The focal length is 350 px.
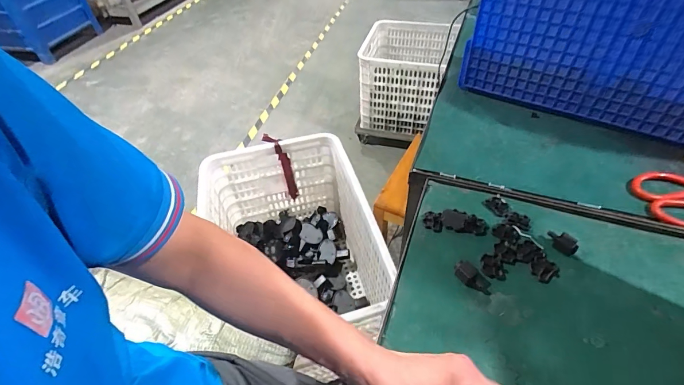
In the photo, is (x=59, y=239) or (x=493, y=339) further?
(x=493, y=339)

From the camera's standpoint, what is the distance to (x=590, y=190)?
0.510 m

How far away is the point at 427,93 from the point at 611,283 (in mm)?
1190

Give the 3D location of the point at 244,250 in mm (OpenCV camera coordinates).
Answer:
(-95, 56, 338)

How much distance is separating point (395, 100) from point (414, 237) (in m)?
1.189

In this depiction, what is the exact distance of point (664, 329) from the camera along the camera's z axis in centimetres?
37.2

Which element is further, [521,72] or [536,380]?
[521,72]

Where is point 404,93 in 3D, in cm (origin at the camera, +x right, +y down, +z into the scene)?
(27.2, -43.2, 151.5)

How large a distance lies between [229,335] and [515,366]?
1.333 ft

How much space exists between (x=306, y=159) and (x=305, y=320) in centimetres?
88.1

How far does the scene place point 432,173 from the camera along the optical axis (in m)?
0.551

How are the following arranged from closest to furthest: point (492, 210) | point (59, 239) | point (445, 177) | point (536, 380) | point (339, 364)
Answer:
point (59, 239) < point (339, 364) < point (536, 380) < point (492, 210) < point (445, 177)

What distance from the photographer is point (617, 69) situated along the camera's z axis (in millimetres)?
539

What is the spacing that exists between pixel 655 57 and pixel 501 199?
30.1 cm

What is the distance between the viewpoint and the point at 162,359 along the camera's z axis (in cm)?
37.9

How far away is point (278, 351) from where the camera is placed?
538mm

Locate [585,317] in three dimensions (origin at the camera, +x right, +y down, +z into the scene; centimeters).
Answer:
(27.0, 13.9, 38.5)

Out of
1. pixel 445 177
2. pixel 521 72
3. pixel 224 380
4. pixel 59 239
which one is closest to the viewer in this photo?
pixel 59 239

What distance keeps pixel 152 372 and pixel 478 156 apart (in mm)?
538

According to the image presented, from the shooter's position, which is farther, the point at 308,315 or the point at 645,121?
the point at 645,121

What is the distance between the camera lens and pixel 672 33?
472mm

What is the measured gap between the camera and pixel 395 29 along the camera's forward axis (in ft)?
5.578

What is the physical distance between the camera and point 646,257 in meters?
0.436
